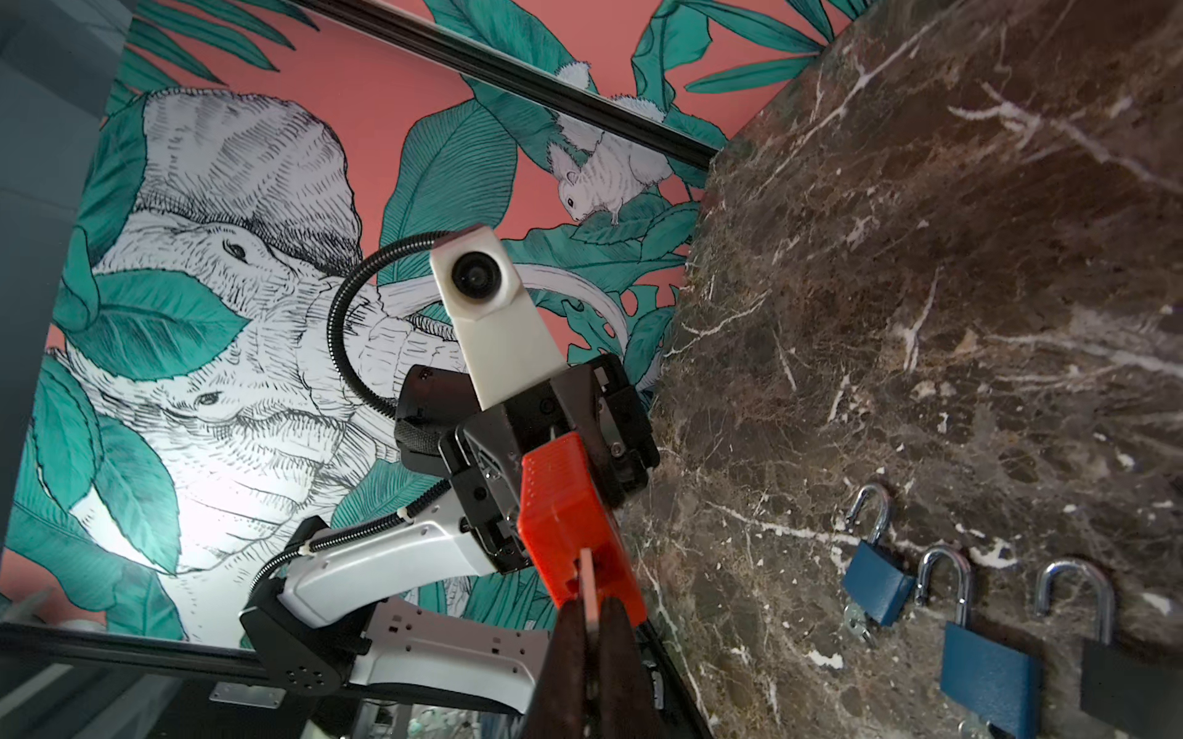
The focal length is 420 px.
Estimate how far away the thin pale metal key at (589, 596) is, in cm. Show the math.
Physical span ≈ 1.9 cm
Edges: (582, 549), (595, 635)
Apparent span = √((595 - 582)² + (635 - 549)²) = 87 px
Depth = focal length · physical span / apparent span = 420 · 1.9 / 87 = 9.2 cm
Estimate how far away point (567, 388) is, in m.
0.18
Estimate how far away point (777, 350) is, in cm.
44.1
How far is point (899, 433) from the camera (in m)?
0.29
